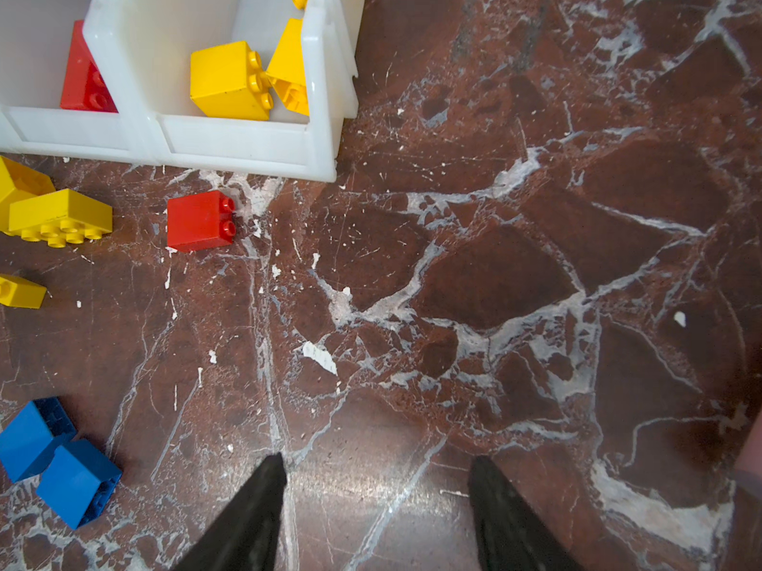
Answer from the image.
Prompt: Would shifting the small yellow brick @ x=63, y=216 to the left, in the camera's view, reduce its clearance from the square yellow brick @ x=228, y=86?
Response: no

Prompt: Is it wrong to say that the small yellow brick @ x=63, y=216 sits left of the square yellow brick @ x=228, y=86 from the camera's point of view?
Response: no

